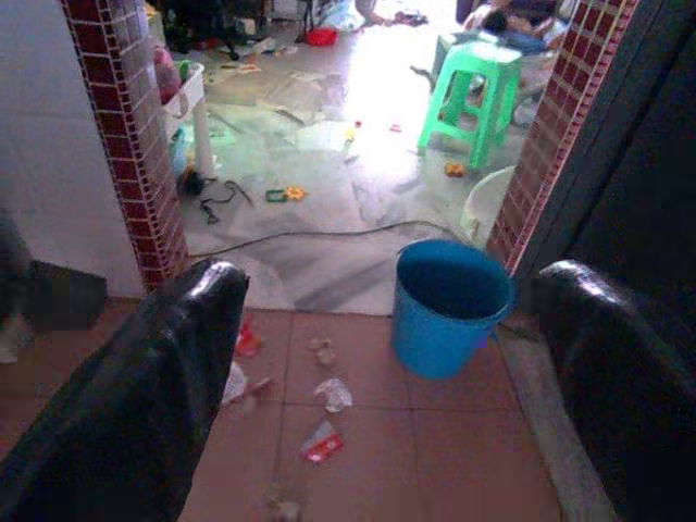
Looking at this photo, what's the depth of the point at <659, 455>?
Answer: 6.4 centimetres.
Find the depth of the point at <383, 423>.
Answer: 96.7 centimetres.
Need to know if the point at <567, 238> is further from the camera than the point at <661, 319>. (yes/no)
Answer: Yes.
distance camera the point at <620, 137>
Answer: 90.7 centimetres.
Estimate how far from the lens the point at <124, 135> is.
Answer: 86.5 centimetres.
